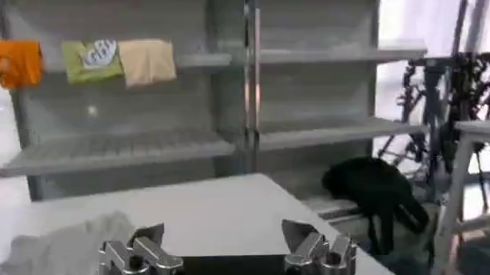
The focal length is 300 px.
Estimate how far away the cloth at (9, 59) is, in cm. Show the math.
Actual span ≈ 15.7 cm
Opposite edges: (9, 40), (9, 89)
Span in the image = 89 − 40 = 49 px
Depth = focal length × actual span ÷ span in the image = 300 × 15.7 ÷ 49 = 96.1 cm
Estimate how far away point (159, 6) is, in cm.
140.1
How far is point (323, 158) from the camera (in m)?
1.786
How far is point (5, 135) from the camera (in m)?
1.536
